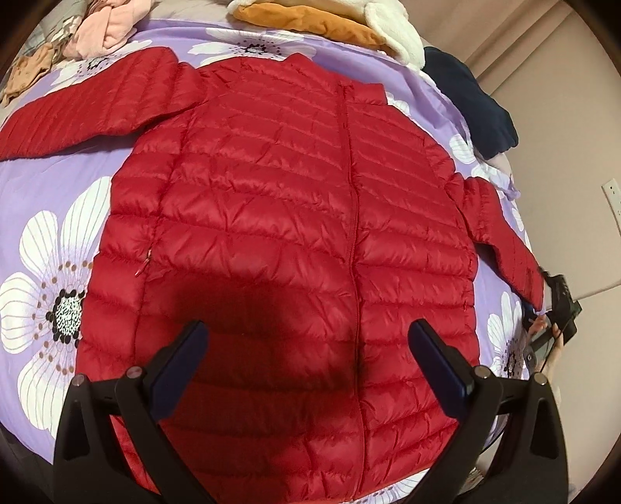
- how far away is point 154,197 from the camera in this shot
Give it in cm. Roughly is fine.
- About 16 centimetres.
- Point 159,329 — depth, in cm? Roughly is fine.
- Point 159,329 sits about 13 centimetres away.
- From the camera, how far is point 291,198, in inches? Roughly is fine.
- It's about 8 inches away.
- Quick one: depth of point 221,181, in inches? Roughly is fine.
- About 7 inches.
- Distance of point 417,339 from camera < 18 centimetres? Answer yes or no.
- Yes.
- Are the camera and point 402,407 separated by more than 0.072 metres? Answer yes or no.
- Yes.
